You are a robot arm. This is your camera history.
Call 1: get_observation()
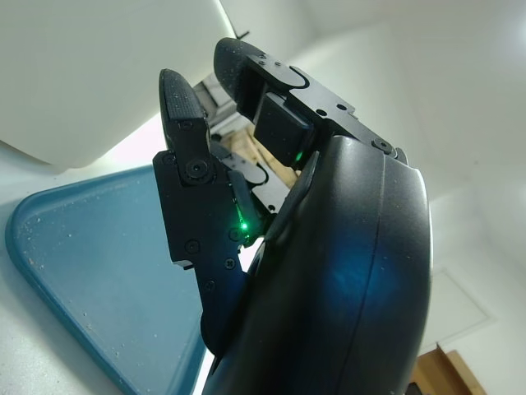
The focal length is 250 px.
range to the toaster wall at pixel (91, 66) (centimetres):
15.1
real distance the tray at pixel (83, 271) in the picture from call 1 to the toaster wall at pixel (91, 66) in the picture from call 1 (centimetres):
13.5
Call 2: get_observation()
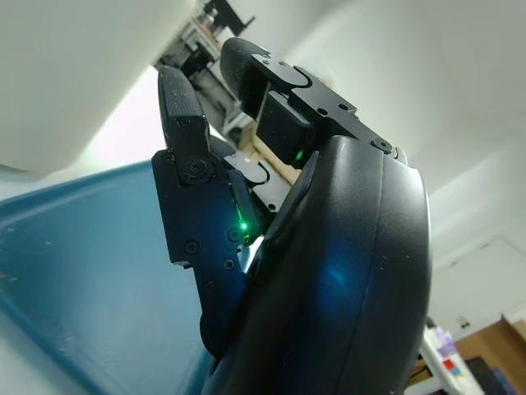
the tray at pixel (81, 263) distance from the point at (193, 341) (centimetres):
10.5
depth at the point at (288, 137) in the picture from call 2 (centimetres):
9.5
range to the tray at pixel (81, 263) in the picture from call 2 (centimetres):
17.3
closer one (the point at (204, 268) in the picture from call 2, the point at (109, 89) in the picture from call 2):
point at (204, 268) in the picture from call 2
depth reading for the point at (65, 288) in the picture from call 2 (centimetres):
15.6
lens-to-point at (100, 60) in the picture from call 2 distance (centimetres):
14.9
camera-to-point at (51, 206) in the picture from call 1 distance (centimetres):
17.3
